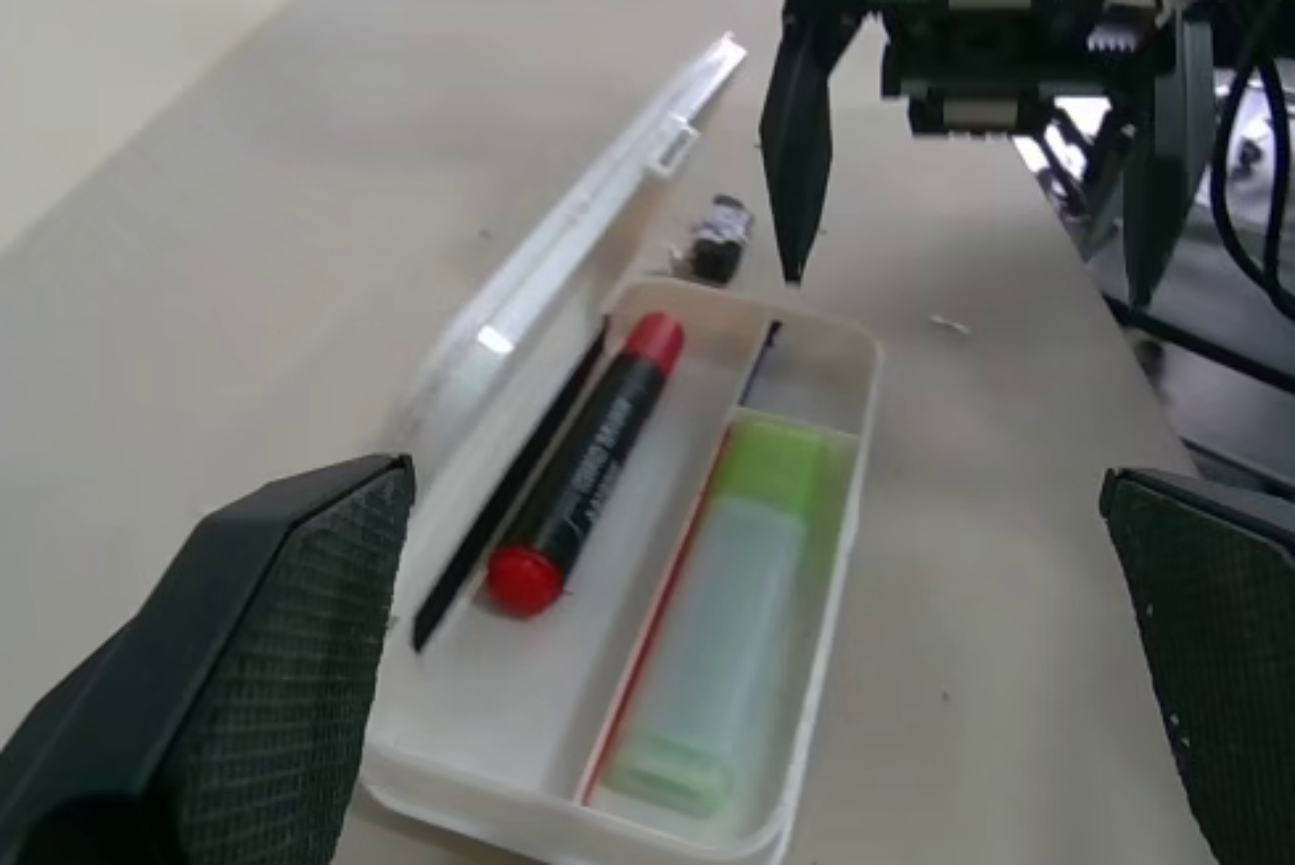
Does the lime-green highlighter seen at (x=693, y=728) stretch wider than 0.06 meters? no
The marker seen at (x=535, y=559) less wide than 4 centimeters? yes
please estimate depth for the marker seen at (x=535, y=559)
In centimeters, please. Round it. 23 centimeters
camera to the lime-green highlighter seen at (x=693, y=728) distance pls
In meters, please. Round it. 0.21 meters
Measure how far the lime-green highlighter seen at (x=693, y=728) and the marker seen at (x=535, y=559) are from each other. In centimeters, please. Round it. 5 centimeters
